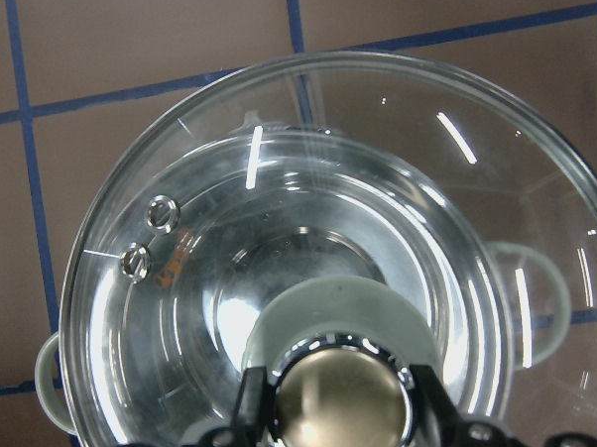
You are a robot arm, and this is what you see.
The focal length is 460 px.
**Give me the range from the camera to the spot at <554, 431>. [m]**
About 0.314 m.

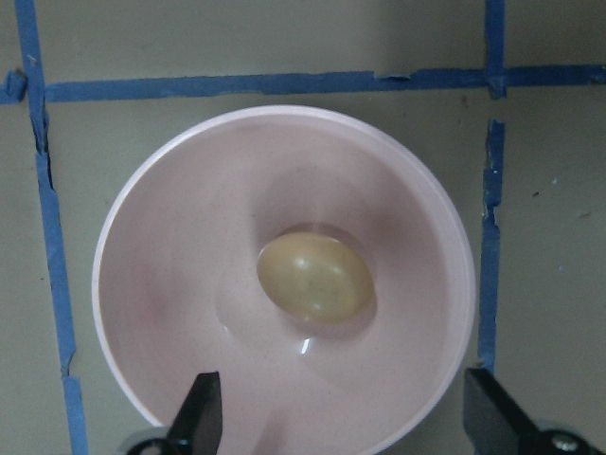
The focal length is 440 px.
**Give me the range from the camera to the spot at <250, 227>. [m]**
About 0.228 m.

